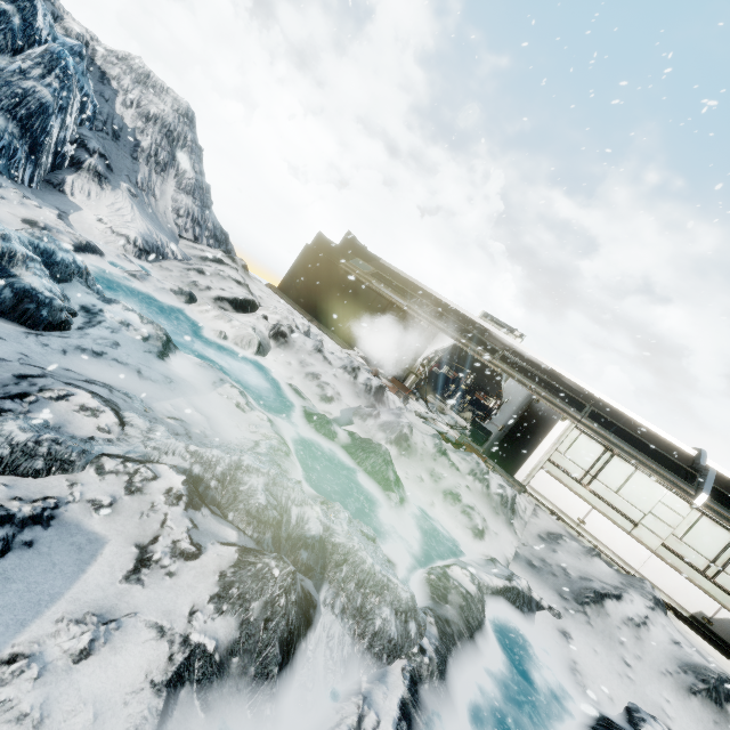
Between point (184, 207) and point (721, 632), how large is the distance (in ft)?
75.4

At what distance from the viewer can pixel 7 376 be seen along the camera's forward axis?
364 cm

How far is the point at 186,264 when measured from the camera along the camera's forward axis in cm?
1247

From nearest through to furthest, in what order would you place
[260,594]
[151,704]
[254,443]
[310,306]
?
[151,704]
[260,594]
[254,443]
[310,306]

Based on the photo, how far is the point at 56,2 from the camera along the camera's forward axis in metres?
14.3

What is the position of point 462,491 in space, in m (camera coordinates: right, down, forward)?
(2.47, 3.19, 9.23)

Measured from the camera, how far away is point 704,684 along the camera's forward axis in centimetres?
693

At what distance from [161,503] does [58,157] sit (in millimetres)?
13350

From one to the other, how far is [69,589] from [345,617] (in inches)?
98.9

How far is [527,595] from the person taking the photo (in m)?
7.04

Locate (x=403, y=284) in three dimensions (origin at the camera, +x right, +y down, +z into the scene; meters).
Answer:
(1.92, -4.04, 18.34)

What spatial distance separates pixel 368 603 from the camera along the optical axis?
398 cm

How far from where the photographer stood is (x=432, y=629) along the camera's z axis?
4430 mm

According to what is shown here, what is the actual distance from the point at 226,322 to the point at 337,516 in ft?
23.3

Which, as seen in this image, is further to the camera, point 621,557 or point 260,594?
point 621,557

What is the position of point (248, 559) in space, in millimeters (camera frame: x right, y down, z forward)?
(-1022, 1700, 3191)

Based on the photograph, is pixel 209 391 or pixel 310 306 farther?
pixel 310 306

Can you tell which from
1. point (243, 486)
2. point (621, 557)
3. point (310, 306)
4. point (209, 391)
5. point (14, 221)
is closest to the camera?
point (243, 486)

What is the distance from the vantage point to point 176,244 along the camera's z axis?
1448cm

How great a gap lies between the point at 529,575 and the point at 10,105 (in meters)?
17.8

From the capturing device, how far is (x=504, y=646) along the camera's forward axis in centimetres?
588

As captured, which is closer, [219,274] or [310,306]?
[219,274]

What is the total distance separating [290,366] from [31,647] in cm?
863
